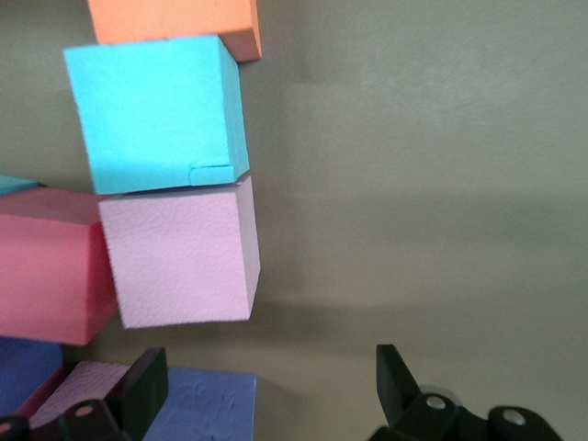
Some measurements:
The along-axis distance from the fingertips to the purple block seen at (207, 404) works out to 0.041m.
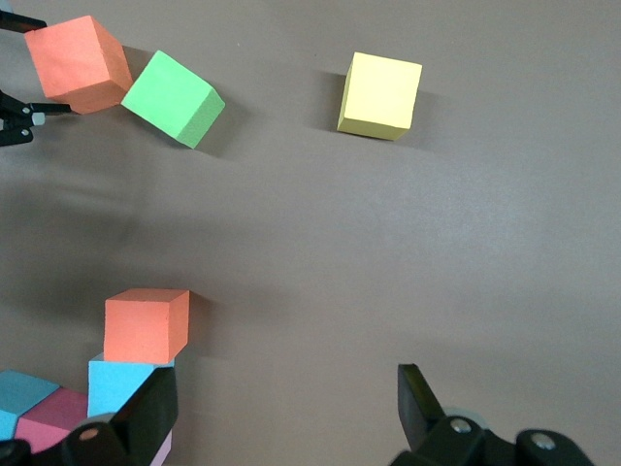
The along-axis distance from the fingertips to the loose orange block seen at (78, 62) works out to 0.196m.
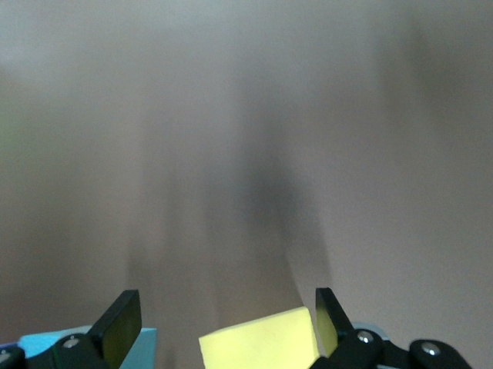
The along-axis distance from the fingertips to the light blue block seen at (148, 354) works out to 0.044m.
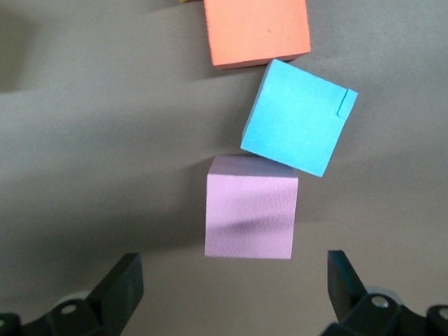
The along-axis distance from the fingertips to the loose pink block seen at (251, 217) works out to 0.049m.
